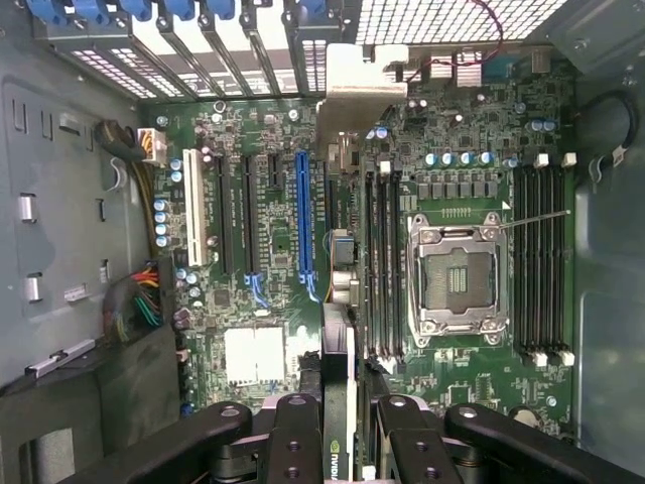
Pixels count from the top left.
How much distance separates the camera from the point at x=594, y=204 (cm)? 28.3
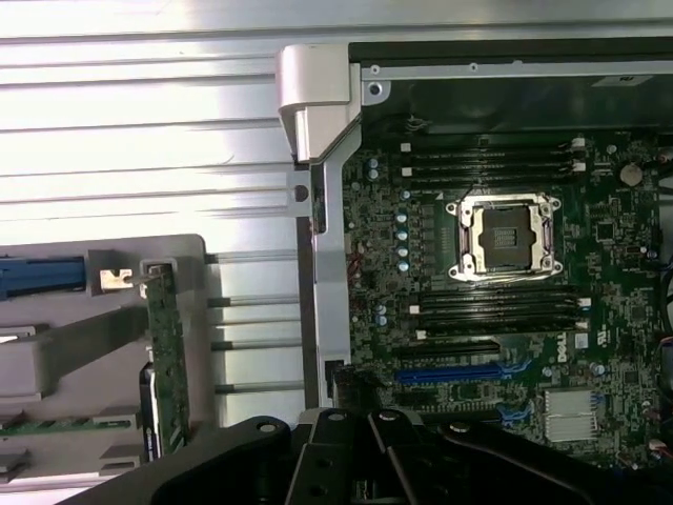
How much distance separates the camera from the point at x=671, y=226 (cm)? 37.2
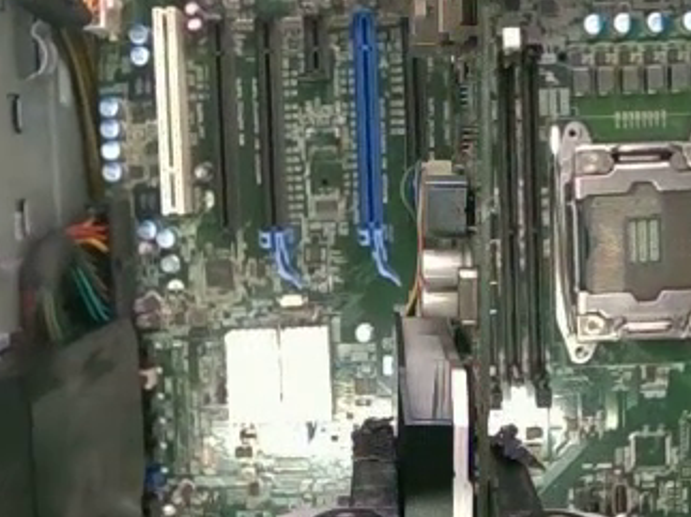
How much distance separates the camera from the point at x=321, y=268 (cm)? 36.5
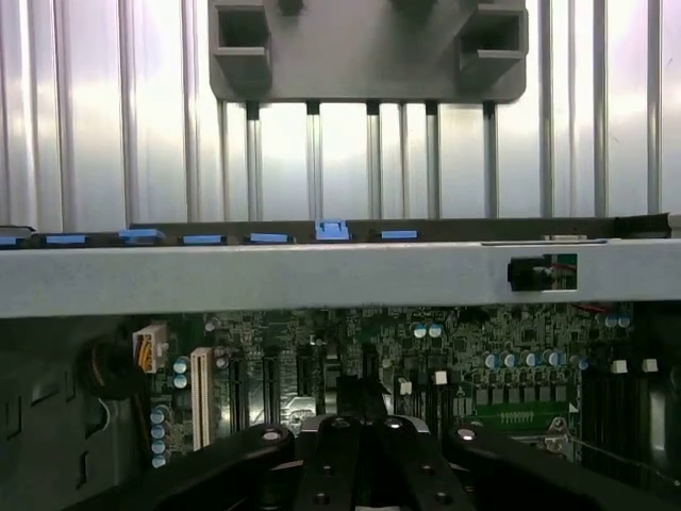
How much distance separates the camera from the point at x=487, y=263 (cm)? 11.2
